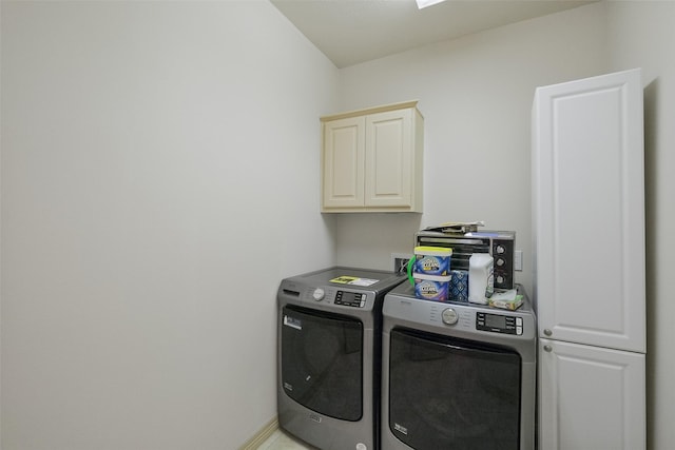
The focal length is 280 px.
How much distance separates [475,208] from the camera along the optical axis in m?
1.99

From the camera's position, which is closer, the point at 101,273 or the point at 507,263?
the point at 101,273

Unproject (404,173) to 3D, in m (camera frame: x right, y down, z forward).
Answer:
(0.46, -0.36, 1.92)

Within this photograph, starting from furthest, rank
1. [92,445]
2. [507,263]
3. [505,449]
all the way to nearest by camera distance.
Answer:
[507,263] → [505,449] → [92,445]

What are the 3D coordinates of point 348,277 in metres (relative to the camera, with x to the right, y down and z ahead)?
(0.08, 0.36, 1.91)

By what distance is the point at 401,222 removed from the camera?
2.24 meters

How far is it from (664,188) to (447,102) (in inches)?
53.1

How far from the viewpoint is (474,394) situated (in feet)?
3.98

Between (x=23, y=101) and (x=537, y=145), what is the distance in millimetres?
1910

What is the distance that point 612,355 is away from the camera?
114 cm

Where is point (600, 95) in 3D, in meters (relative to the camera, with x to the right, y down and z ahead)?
(1.12, -0.55, 1.18)

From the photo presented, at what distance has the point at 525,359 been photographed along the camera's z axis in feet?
3.77

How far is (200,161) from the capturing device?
1305mm

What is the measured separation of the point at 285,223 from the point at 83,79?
3.81 feet

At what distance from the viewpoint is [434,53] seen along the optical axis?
212 cm

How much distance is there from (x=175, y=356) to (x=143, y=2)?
144 centimetres

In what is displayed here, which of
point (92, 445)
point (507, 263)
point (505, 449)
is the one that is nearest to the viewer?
point (92, 445)

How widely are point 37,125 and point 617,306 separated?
2170 millimetres

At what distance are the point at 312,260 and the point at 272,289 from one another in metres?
0.47

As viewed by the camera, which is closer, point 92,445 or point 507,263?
point 92,445

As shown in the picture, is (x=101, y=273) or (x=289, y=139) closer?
(x=101, y=273)

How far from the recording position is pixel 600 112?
1.18 m

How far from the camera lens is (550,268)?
1257mm
